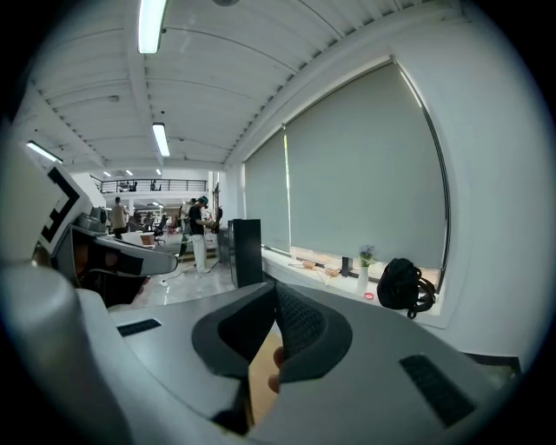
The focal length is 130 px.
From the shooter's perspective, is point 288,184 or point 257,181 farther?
point 257,181

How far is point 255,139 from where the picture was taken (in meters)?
2.333

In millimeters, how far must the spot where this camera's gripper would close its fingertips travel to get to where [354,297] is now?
1212

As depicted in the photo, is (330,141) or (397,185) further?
(330,141)

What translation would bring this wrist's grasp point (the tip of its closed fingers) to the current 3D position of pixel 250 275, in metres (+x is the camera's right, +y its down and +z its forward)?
(-0.389, 0.755, 1.660)

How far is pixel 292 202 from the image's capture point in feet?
6.034

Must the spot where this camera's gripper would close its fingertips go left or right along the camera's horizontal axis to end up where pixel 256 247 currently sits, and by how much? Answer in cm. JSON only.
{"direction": "left", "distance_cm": 30.2}

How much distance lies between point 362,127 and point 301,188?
39.17 inches

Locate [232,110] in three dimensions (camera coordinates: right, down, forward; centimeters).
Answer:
(-77.1, -181.3, 176.2)

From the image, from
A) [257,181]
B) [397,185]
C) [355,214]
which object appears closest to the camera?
[397,185]

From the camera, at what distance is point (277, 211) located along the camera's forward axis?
2145mm

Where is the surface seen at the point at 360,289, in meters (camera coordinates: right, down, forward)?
(0.711, 0.613, 0.935)

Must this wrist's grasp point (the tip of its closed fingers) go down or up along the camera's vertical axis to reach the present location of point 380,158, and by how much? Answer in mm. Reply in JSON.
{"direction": "up", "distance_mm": 564}

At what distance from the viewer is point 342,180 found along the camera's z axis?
120.8cm

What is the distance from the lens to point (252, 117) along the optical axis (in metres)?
2.019

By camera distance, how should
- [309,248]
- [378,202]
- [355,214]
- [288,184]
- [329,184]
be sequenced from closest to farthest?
1. [378,202]
2. [355,214]
3. [329,184]
4. [309,248]
5. [288,184]

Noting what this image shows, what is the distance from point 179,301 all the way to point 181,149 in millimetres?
3290

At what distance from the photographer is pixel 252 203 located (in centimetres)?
290.0

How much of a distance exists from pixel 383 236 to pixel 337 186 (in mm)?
653

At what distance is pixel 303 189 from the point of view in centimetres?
165.1

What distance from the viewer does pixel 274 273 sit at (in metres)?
1.943

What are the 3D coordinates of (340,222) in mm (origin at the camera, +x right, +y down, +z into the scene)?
(631, 34, 1263)

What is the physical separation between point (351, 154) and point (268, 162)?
155.4cm

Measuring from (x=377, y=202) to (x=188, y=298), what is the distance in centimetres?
244.0

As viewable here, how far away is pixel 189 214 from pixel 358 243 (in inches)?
103.56

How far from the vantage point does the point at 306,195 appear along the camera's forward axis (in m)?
1.619
